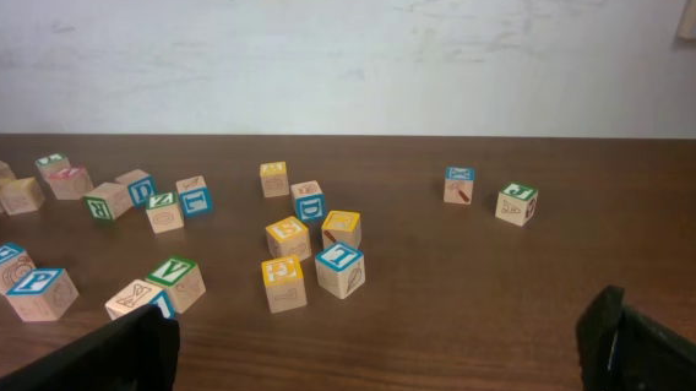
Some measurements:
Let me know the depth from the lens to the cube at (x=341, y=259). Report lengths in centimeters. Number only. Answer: 32.9
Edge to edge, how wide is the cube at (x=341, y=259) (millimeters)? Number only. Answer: 44
